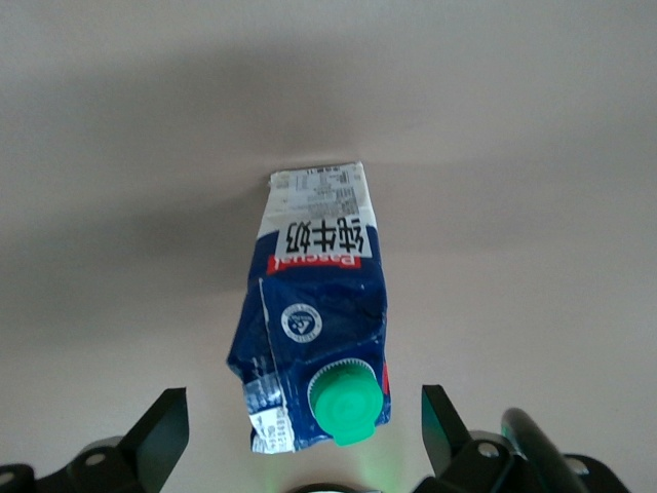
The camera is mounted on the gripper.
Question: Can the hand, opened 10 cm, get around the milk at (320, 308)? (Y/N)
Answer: Y.

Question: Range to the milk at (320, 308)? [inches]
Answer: 6.9 in.

